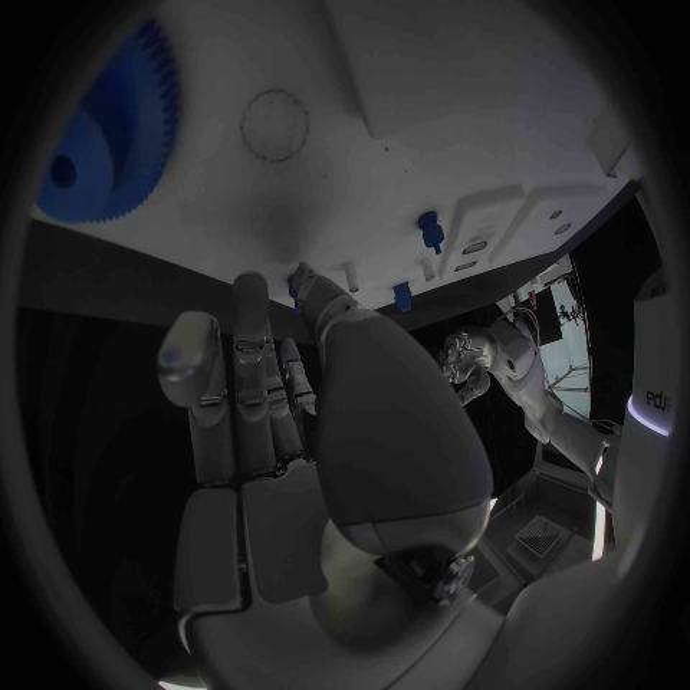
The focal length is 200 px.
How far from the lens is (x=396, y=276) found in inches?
7.69

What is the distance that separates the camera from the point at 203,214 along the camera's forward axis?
0.07 meters

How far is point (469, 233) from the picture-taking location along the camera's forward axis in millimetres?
121

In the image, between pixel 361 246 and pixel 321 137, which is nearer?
pixel 321 137

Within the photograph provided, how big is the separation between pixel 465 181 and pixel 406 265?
94mm

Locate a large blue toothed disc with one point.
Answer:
(114, 131)

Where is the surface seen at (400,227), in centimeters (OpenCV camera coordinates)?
(4.1, -6.3, 11.8)

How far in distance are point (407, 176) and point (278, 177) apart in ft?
0.20

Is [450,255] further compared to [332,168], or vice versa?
[450,255]

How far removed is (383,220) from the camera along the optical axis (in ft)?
0.35

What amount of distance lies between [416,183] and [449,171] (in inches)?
0.76

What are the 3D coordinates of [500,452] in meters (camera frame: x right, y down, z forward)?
(1.112, 0.597, 0.987)

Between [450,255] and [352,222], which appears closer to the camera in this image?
[352,222]

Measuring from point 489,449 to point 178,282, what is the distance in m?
1.52

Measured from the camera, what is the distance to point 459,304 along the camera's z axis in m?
0.41

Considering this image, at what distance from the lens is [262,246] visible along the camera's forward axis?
10.0 centimetres

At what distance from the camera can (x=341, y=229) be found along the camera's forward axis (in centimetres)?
10.7

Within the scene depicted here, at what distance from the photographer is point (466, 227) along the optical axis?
0.11 m
